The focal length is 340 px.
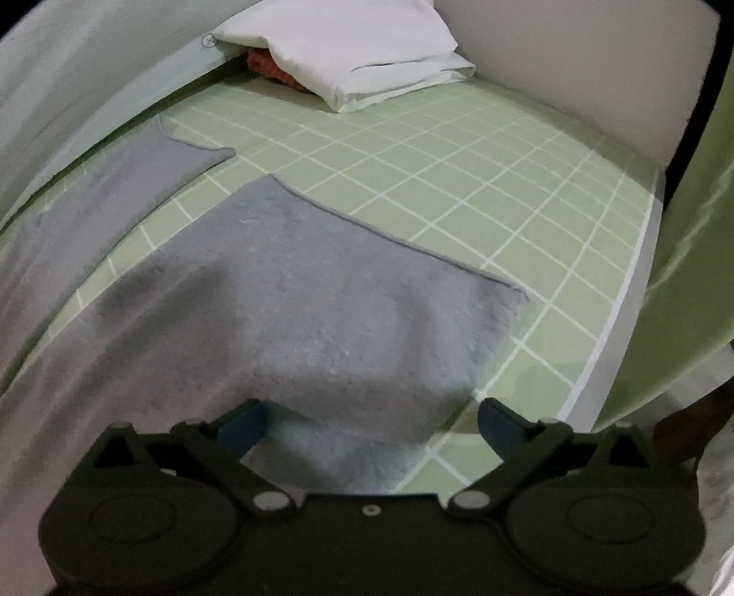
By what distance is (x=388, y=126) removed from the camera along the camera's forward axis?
11.26 inches

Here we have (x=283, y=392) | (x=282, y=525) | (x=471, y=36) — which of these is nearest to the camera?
(x=282, y=525)

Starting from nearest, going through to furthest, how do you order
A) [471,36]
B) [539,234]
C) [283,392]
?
1. [283,392]
2. [539,234]
3. [471,36]

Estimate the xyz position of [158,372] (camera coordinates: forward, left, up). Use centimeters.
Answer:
(15.2, 11.2, -2.7)

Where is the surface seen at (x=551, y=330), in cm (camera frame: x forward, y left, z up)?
(16.7, -9.5, -0.5)

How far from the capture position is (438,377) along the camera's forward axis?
151 millimetres

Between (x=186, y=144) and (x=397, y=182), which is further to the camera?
(x=186, y=144)

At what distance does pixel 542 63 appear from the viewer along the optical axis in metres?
0.33

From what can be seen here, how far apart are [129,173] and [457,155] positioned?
0.33 metres

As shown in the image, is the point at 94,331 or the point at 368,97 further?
the point at 368,97

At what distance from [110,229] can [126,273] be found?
0.244ft

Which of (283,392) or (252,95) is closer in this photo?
(283,392)

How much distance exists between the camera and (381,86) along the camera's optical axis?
0.29 meters

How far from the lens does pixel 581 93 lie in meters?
0.32

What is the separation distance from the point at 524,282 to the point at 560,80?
0.37 meters

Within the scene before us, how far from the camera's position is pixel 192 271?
0.18 m

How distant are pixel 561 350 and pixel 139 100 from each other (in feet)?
1.85

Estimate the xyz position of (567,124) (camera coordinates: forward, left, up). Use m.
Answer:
(0.319, -0.235, 0.238)

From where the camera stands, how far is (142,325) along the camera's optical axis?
0.16 metres

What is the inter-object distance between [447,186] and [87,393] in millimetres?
271

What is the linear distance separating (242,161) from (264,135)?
5.1 cm

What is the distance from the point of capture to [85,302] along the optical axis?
0.18 m

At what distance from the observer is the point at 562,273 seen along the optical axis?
0.619ft
